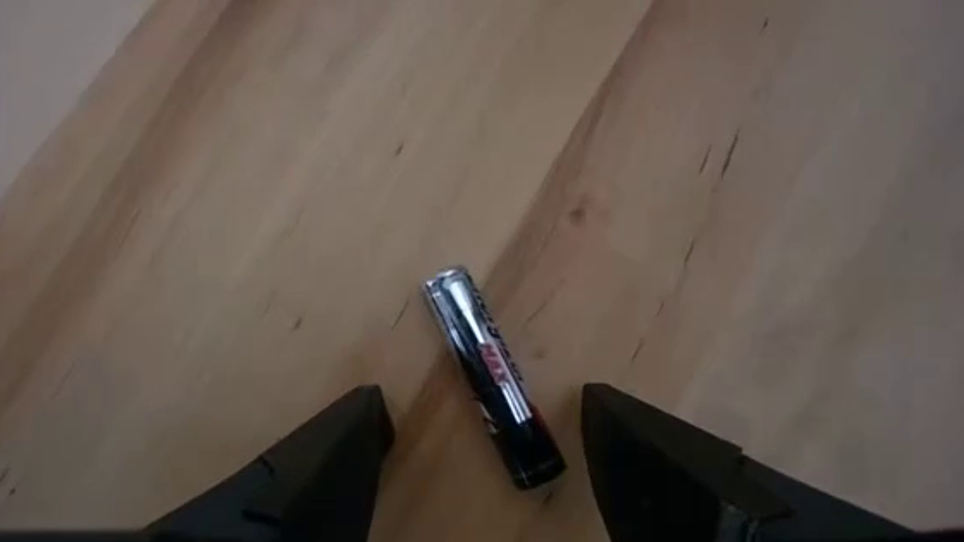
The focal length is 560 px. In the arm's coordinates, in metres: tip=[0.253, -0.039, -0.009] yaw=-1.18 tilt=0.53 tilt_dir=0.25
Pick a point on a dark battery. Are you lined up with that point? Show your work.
Dark battery: pixel (494, 374)
Spot straight below the gripper: (473, 411)
Offset right in the picture ≈ 0.003 m
Offset up in the picture ≈ 0.007 m
Picture right, in the arm's axes = (cos(yaw), sin(yaw)) = (cos(-1.18), sin(-1.18)) = (0.381, -0.925)
Picture up, in the arm's axes = (-sin(yaw), cos(yaw)) = (0.925, 0.381)
Move = offset right × picture right + offset up × picture up = 0.003 × (0.381, -0.925) + 0.007 × (0.925, 0.381) = (0.008, 0.000) m
Target = tip + move = (0.253, -0.039) + (0.008, 0.000) = (0.261, -0.039) m
Length of the move = √(0.008² + 0.000²) = 0.008 m
Lined up (within 0.02 m)? 0.008 < 0.02, so yes
